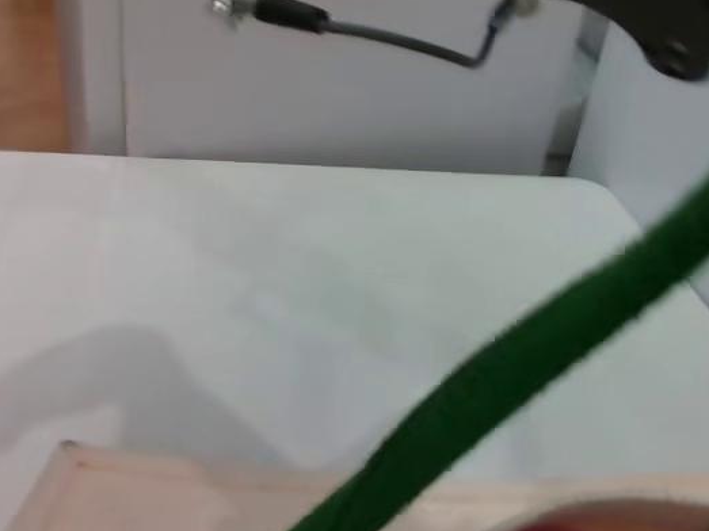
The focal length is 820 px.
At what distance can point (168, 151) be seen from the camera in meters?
0.683

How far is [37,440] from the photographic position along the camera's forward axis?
39.0 cm

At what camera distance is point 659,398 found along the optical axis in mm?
465

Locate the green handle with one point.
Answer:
(514, 373)

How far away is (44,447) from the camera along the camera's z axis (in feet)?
1.271

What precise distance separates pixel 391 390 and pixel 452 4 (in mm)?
359

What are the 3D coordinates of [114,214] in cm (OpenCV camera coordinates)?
(-16.7, -3.5, 57.8)

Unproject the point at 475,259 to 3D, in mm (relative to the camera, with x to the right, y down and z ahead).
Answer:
(85, -4, 578)

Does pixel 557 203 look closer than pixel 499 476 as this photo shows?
No

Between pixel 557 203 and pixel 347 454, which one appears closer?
pixel 347 454

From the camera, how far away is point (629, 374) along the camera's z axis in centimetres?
48.1

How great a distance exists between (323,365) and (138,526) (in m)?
0.142

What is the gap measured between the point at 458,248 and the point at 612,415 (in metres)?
0.182

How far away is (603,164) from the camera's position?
0.709 meters

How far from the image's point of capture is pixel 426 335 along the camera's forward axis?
495 mm

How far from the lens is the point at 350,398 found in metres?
0.439

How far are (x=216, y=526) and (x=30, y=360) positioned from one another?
15.1 cm

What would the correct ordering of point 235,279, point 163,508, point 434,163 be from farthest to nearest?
point 434,163, point 235,279, point 163,508
